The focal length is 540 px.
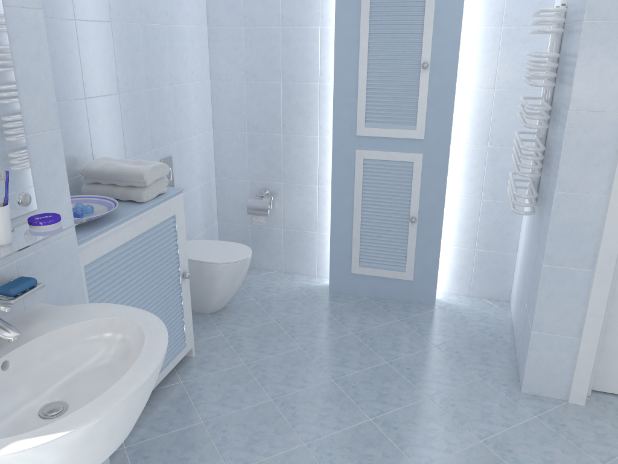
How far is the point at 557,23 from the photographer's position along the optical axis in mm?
2395

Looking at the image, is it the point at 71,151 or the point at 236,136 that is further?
the point at 236,136

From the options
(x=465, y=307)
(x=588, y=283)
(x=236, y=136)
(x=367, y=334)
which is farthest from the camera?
(x=236, y=136)

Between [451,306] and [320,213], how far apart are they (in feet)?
3.47

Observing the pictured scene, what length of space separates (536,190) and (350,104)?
46.5 inches

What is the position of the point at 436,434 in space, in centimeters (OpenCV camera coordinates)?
(55, 87, 230)

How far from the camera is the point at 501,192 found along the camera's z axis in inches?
129

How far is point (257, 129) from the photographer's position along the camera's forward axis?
3.60 meters

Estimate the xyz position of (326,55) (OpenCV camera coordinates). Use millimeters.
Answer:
(110, -1089, 3312)

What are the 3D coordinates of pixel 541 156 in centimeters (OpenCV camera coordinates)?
(105, -34, 242)

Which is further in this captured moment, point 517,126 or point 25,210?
point 517,126

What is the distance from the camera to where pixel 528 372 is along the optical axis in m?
2.53

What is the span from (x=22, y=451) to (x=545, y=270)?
6.86 feet

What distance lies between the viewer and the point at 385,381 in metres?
2.66

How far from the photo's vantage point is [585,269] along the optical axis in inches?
91.0

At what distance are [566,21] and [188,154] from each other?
221 centimetres

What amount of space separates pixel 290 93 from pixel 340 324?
149cm

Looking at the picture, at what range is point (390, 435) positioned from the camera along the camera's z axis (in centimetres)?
229

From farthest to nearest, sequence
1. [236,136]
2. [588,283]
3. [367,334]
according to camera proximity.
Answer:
[236,136]
[367,334]
[588,283]

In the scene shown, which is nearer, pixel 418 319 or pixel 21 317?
pixel 21 317

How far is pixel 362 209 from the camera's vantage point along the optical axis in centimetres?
335

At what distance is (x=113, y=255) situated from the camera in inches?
82.6

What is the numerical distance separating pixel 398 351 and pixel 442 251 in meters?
0.88
